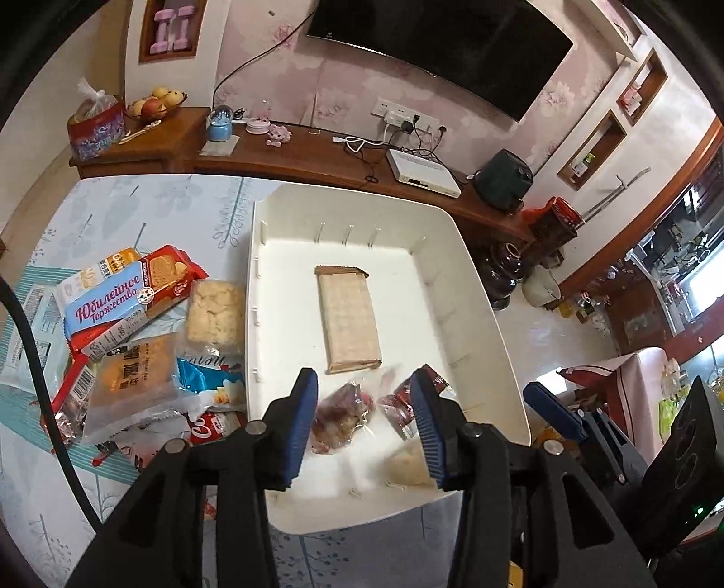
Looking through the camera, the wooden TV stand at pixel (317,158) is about 95.5 cm away.
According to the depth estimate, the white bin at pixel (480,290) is 28.9 cm from the camera.
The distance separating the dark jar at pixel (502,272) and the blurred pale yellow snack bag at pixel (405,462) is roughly 121.9 cm.
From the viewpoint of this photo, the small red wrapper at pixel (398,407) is 27.6 cm away.
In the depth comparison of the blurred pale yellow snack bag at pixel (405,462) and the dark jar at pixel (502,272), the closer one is the blurred pale yellow snack bag.
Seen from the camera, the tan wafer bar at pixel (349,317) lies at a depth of 29.6 cm.
